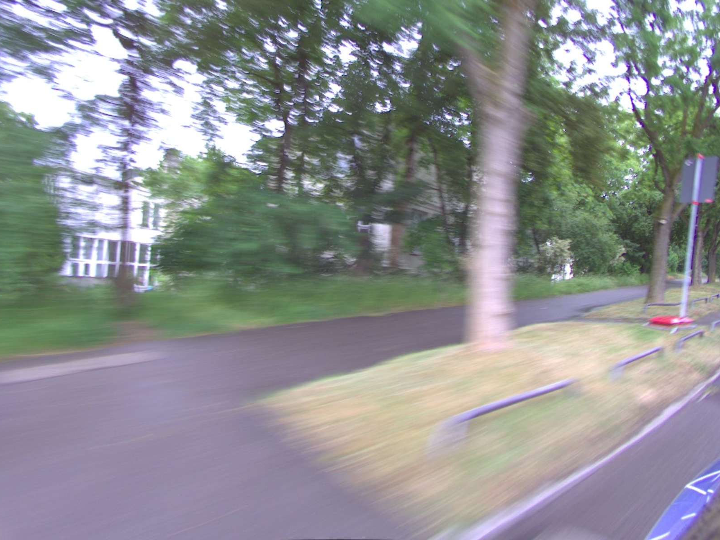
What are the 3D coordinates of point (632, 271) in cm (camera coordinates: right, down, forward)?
(2032, 10, 3428)

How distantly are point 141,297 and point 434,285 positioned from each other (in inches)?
297

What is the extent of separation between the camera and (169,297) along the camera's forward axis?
7.51 m

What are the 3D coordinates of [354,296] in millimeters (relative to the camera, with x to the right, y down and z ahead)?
(-150, 603, 10423)

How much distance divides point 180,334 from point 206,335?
0.39 meters

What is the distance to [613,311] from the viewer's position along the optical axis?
40.8 ft

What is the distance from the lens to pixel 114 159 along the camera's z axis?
33.2ft

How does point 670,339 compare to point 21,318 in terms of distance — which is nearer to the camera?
point 21,318

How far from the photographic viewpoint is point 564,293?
65.0ft

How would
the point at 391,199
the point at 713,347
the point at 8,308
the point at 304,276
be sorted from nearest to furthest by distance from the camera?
the point at 8,308
the point at 713,347
the point at 304,276
the point at 391,199

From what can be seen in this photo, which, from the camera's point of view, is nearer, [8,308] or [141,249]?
[8,308]

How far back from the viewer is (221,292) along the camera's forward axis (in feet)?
30.2

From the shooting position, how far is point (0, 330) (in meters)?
5.31

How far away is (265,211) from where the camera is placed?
28.6 feet

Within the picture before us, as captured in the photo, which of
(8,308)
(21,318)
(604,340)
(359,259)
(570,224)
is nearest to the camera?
(21,318)

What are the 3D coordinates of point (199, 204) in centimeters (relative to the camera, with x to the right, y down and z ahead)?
(-352, -138, 961)

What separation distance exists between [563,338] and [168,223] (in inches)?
370

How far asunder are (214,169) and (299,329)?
869cm

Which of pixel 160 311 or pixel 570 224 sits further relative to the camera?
pixel 570 224

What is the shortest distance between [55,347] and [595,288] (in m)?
24.2

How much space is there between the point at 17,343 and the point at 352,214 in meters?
6.88

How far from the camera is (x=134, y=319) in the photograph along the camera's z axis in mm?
7659

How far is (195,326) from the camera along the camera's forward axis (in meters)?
7.09
